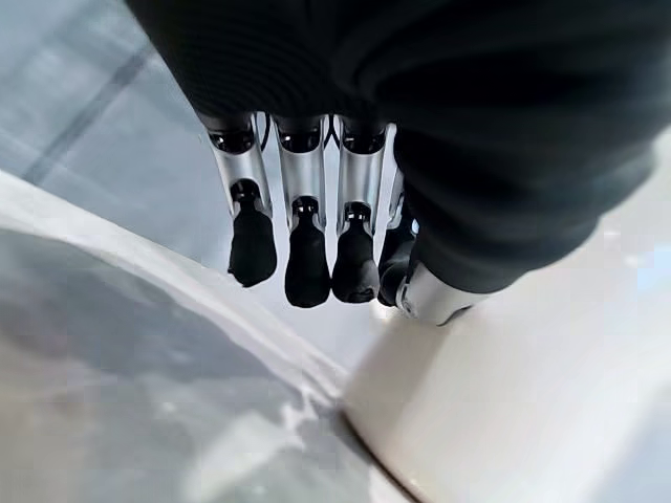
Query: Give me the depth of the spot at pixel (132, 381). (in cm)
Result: About 8.4 cm.
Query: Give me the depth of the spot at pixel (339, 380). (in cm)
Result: About 15.6 cm.
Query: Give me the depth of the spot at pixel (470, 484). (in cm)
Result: About 11.8 cm.
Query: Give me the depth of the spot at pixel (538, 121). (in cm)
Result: About 3.8 cm.
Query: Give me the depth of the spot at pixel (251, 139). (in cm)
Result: About 10.9 cm.
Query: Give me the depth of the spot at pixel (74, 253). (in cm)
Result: About 10.4 cm.
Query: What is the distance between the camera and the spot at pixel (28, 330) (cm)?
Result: About 8.0 cm.
